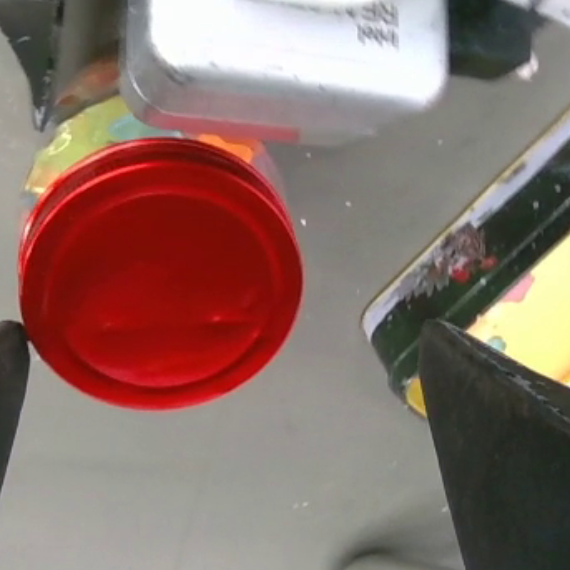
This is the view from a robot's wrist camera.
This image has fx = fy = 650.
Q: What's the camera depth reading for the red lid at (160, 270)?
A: 5.6 inches
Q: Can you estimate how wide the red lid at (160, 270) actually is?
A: 2.4 inches
